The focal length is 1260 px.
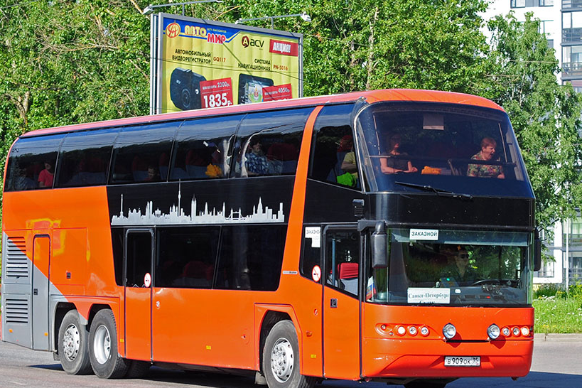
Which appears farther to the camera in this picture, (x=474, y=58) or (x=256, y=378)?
(x=474, y=58)

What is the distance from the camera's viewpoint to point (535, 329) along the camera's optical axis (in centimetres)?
2973

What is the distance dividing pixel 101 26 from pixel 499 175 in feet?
115

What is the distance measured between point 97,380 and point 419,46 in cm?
2698

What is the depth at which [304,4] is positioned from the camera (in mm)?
44783

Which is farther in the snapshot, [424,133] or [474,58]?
[474,58]

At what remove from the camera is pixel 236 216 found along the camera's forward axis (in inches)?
681

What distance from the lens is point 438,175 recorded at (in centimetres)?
1545

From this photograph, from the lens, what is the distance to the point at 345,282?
1549 cm

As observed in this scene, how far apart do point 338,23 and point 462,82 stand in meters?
5.47

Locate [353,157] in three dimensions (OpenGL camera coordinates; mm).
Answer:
(765, 448, -15446)

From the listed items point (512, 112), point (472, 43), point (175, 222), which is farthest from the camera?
point (512, 112)

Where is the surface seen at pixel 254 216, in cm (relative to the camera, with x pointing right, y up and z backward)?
(-49, -30, -1698)

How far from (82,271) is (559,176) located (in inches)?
2230

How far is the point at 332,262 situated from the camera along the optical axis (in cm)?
1567

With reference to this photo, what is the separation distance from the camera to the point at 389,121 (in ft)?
50.9

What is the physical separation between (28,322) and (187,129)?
214 inches

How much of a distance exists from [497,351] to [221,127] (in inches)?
199

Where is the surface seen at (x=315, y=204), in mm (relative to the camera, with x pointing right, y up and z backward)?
(315, -130, -15986)

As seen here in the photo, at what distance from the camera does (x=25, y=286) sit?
21.9 meters

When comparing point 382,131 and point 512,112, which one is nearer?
point 382,131

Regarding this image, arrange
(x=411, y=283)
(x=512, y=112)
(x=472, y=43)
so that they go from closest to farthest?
(x=411, y=283) < (x=472, y=43) < (x=512, y=112)

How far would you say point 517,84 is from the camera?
251 feet
